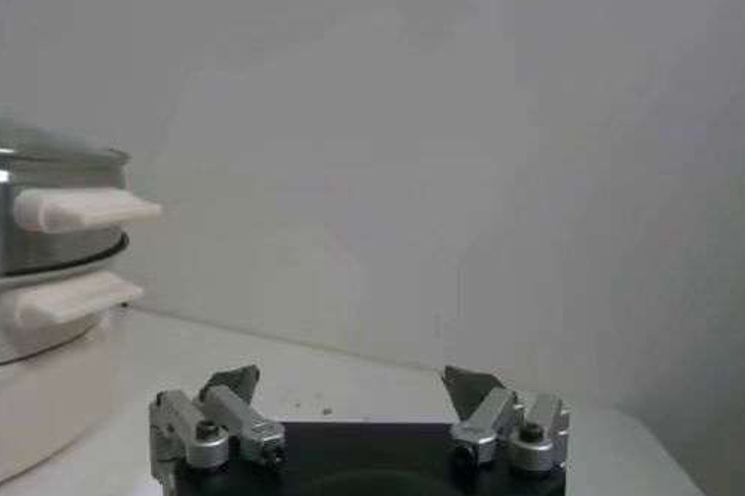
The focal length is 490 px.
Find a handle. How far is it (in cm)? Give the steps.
Position in the image: (53, 211)
Endpoints: (14, 210), (160, 210)
Apparent span = 160 - 14 = 146 px
True span ≈ 9.1 cm
Depth = focal length · true span / apparent span = 490 · 9.1 / 146 = 30.5 cm
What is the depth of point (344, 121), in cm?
57.5
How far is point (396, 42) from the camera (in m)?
0.546
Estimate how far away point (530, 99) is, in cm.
52.6
